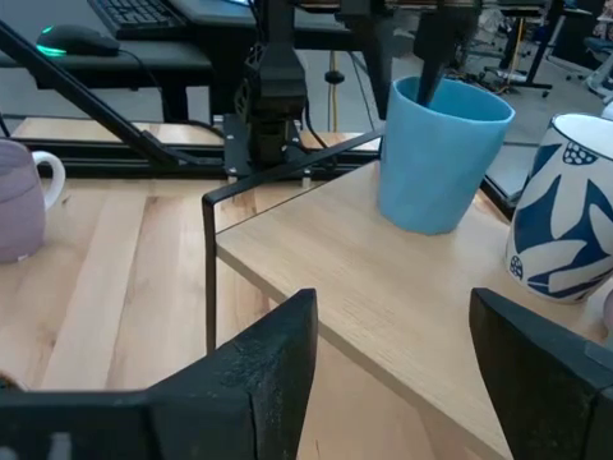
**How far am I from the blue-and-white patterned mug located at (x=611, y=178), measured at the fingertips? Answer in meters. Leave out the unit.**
0.177

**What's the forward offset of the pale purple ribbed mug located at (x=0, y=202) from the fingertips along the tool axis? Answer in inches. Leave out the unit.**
10.2

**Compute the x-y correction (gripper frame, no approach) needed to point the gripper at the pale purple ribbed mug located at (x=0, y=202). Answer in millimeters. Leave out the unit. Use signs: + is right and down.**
-334, 48

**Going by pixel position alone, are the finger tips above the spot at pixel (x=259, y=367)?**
yes

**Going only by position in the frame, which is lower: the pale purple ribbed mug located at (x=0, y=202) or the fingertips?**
the fingertips

